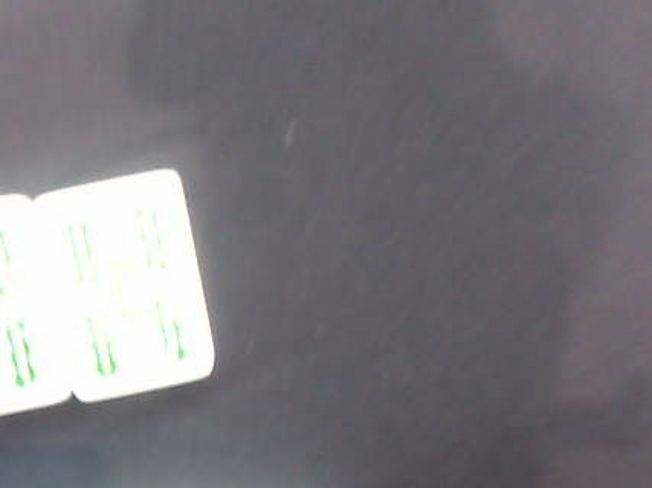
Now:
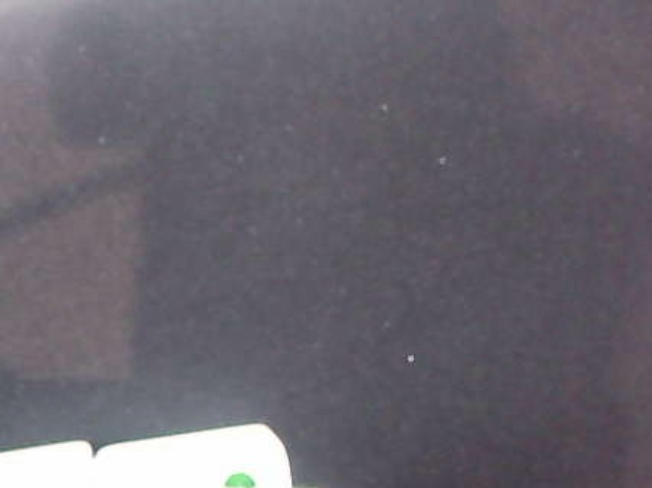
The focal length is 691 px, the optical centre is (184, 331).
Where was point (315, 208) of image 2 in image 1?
[210, 14]
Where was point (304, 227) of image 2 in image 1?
[203, 30]
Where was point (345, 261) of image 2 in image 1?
[236, 55]
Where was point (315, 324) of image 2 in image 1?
[215, 106]
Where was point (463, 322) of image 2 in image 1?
[330, 99]
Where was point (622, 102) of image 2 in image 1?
out of view
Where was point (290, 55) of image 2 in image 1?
out of view
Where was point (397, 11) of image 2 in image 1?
out of view
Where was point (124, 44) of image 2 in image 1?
out of view
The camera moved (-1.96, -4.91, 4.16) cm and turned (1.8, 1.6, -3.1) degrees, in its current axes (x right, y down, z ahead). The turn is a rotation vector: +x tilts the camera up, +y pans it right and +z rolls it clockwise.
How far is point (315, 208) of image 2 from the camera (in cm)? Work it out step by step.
Match in image 1: (210, 14)
Lens distortion: small
Corrected for the turn = (210, 14) rotated by (-1.8, -1.6, 3.1) degrees = (207, 42)
Shift in y = 42 - 208 = -166 px
Pixels from centre = 42 - 331 = -289 px
Depth = (focal length × move down - pixels from centre × move ahead) / shift = (691 × (-4.91) - (-289) × 4.16) / (-166) = (-3392.81 - (-1202.24)) / (-166) = -2190.57 / (-166) = 13.2 cm
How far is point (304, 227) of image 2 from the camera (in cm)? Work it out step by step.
Match in image 1: (203, 30)
Lens distortion: small
Corrected for the turn = (203, 30) rotated by (-1.8, -1.6, 3.1) degrees = (199, 57)
Shift in y = 57 - 227 = -170 px
Pixels from centre = 57 - 331 = -274 px
Depth = (focal length × move down - pixels from centre × move ahead) / shift = (691 × (-4.91) - (-274) × 4.16) / (-170) = (-3392.81 - (-1139.84)) / (-170) = -2252.97 / (-170) = 13.3 cm
